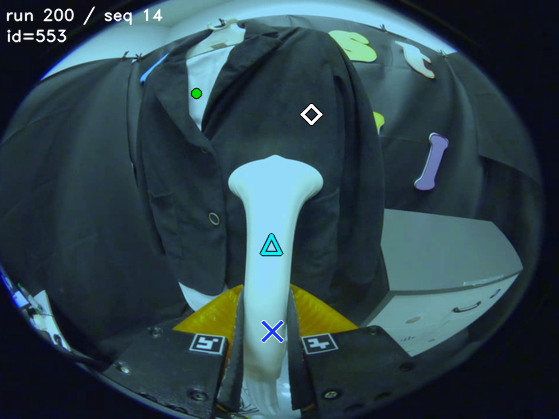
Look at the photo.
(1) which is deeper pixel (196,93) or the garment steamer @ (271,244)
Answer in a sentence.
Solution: The farther one is pixel (196,93).
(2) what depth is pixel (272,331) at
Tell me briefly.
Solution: Roughly 9.6 centimetres from the viewpoint.
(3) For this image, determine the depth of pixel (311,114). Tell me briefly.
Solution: Somewhere near 20.8 centimetres.
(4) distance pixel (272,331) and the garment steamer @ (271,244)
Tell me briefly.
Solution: Roughly 7.1 centimetres in a straight line.
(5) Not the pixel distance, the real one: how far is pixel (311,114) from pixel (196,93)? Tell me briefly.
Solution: Just about 19.5 centimetres.
